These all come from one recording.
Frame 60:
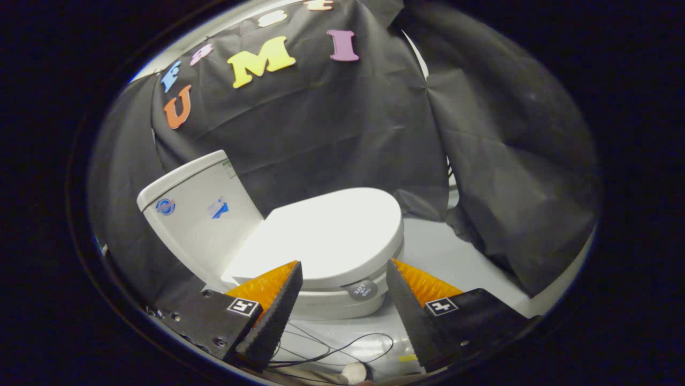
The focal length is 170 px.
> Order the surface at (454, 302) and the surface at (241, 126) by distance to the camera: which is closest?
surface at (454, 302)
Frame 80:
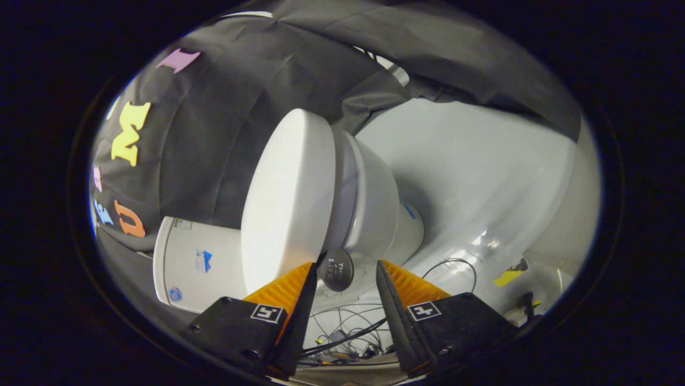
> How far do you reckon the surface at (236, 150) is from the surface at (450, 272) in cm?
110.7
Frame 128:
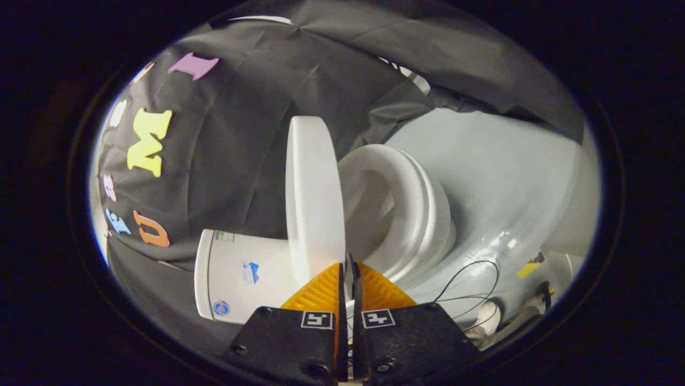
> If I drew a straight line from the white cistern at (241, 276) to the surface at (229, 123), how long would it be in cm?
76.8
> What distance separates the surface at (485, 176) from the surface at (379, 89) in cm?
73.2
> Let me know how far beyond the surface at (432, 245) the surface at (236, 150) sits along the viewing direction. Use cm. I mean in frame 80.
29.1
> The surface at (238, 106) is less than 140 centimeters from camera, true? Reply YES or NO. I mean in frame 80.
YES
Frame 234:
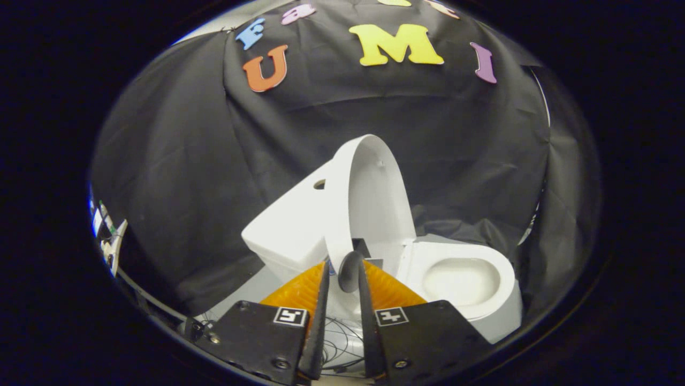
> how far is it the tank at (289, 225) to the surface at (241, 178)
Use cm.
94.1
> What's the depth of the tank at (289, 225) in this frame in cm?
21.9
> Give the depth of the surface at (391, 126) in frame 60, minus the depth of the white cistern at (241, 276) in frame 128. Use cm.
51.4
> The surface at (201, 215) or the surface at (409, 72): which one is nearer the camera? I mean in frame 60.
surface at (201, 215)
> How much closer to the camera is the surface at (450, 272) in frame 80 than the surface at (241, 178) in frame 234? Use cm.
55.4
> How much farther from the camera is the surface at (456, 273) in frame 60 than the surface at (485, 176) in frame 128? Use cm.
8.0
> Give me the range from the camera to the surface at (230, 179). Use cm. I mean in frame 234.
86.5
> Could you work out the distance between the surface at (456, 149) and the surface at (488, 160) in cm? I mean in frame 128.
16.4
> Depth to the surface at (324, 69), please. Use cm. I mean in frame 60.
68.1
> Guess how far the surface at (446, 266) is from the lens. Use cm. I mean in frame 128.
49.5
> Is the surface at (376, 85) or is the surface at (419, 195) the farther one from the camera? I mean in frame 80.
surface at (376, 85)
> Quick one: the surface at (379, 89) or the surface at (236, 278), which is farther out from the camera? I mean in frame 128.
surface at (379, 89)
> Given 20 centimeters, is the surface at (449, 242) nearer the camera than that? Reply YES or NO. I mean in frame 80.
NO
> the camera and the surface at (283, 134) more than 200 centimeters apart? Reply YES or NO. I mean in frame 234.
NO
